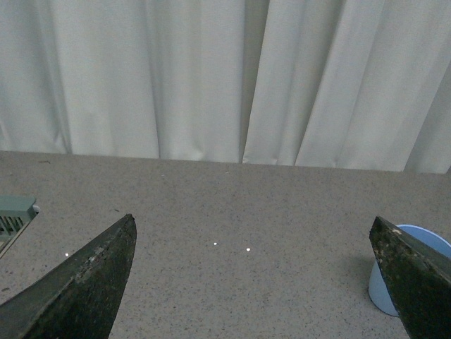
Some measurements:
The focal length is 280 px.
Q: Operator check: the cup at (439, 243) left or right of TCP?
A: Right.
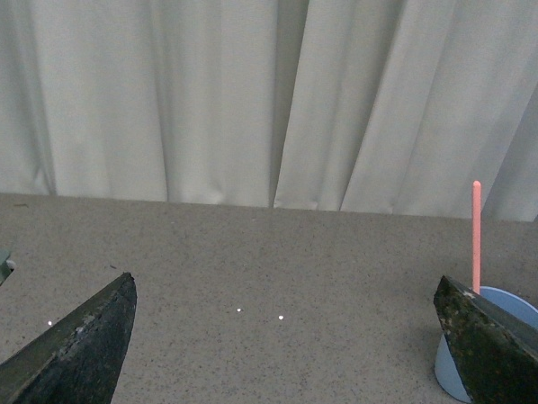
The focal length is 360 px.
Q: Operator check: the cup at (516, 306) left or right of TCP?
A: Right.
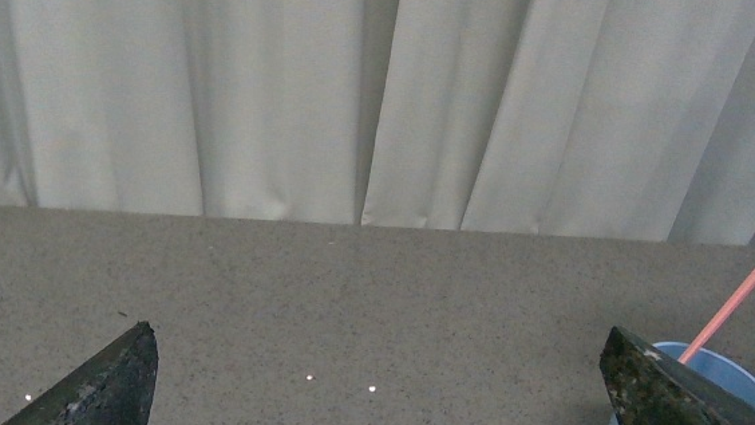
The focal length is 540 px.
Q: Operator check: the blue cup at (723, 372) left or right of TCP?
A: Right.
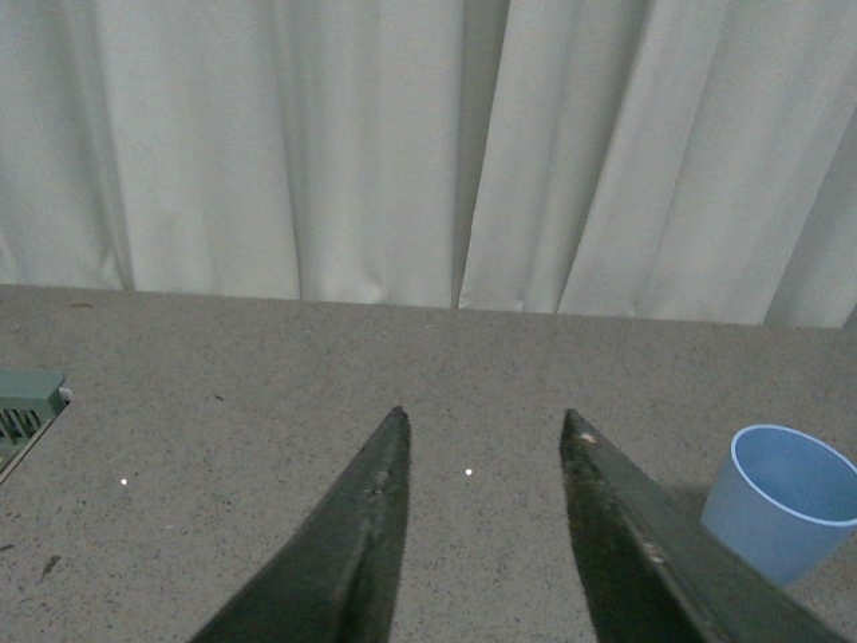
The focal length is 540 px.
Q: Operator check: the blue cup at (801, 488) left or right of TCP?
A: Right.
